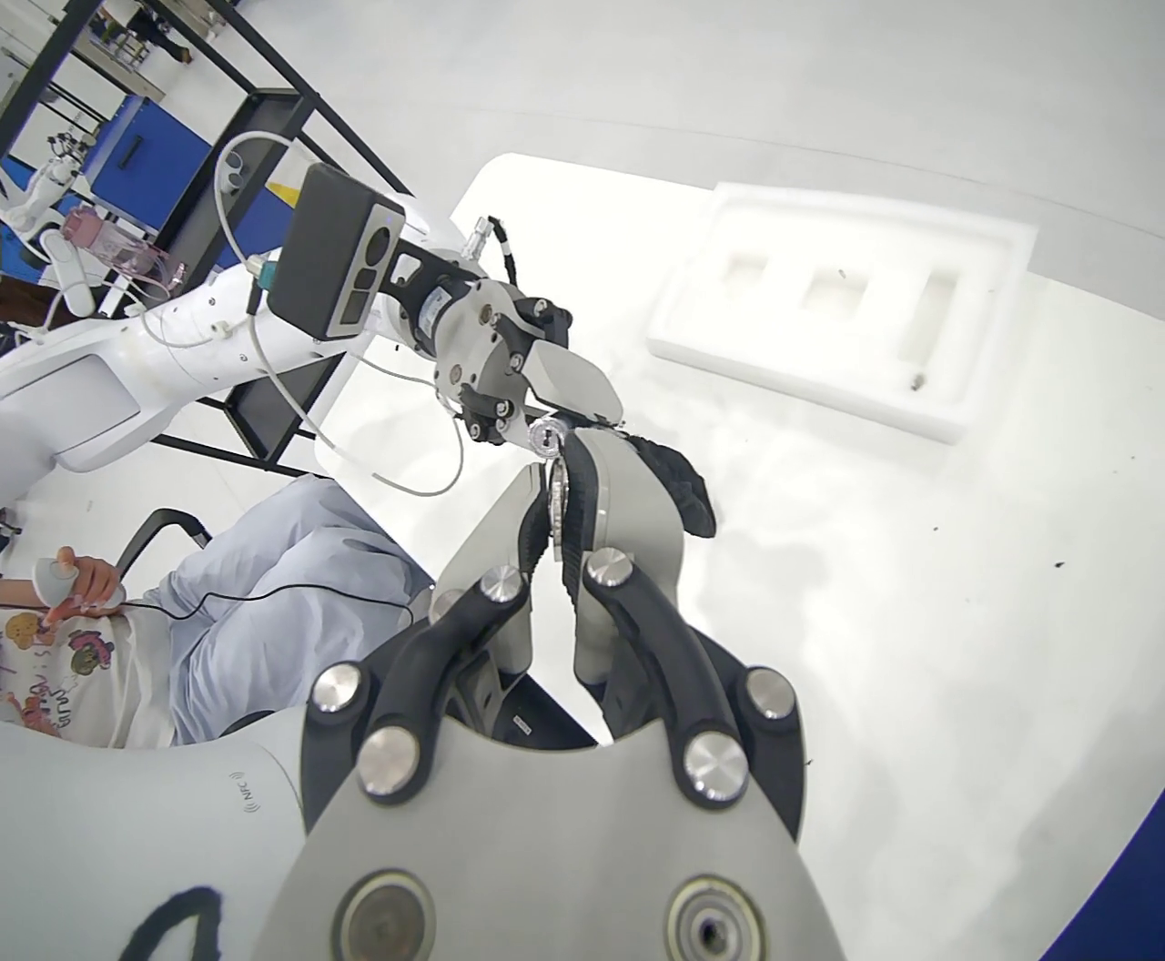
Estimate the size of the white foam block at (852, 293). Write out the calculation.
Physical size: about 30.1 cm
Edges: (692, 245), (1001, 338)
Size in pixels = sqrt((1001 - 692)^2 + (338 - 245)^2) = 323 px
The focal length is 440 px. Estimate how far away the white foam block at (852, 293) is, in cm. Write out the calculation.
Depth = focal length * physical size / size in pixels = 440 * 30.1 / 323 = 41.0 cm
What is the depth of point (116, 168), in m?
1.155
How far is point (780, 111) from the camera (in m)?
1.164
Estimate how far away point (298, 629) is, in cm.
73.7
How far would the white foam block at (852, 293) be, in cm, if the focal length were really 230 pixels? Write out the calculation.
Depth = focal length * physical size / size in pixels = 230 * 30.1 / 323 = 21.4 cm
